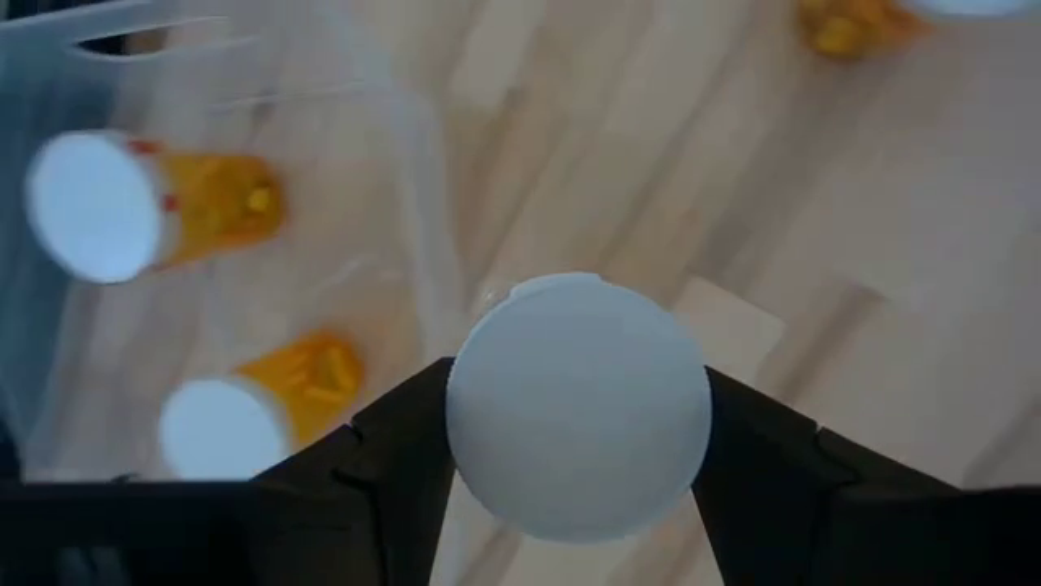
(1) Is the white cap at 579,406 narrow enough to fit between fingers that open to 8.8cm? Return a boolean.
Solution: True
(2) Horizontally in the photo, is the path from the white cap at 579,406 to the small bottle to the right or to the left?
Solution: Right
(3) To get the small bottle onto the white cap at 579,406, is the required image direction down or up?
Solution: Down
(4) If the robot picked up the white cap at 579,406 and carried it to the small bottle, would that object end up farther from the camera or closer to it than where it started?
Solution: Farther
